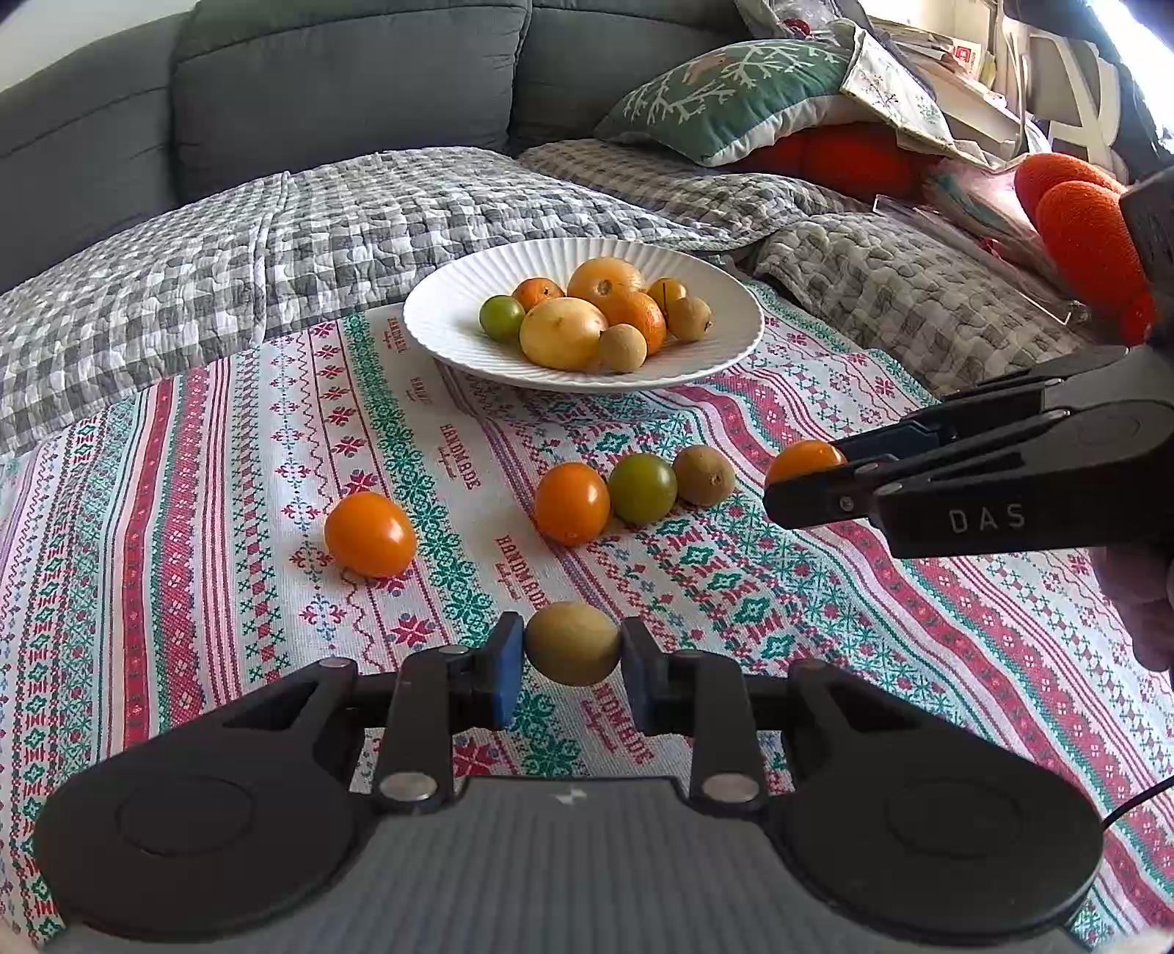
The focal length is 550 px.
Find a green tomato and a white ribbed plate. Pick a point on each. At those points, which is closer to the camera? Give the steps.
Green tomato: pixel (642, 485), depth: about 22.6 cm
White ribbed plate: pixel (442, 306), depth: about 31.6 cm
Depths: 22.6 < 31.6
Closer: green tomato
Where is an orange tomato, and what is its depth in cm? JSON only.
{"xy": [368, 531], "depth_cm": 19.9}
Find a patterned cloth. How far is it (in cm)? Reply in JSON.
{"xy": [169, 577], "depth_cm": 19.4}
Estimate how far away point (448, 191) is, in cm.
43.3
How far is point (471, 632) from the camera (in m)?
0.195
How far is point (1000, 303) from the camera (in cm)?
31.1
